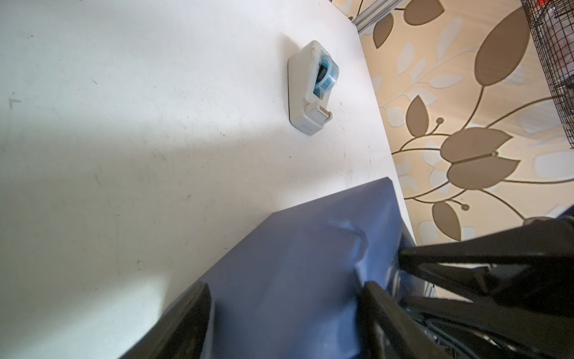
Would a 3 centimeters slot accommodate the grey-white tape dispenser widthwise? (Y/N)
N

depth of the grey-white tape dispenser
27.6 centimeters

